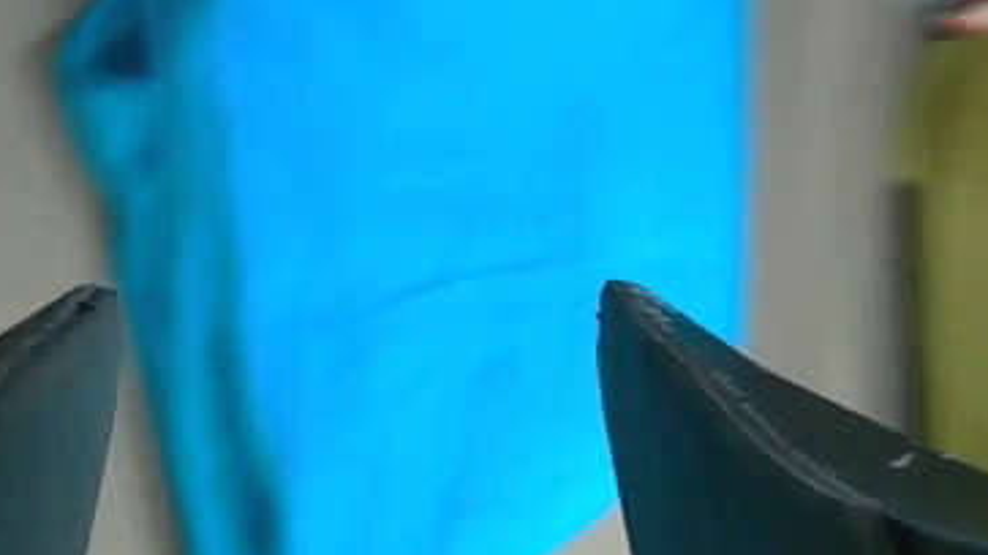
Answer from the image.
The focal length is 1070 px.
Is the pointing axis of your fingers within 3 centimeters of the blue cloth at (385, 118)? No.
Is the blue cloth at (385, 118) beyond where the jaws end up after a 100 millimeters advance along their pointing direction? No.
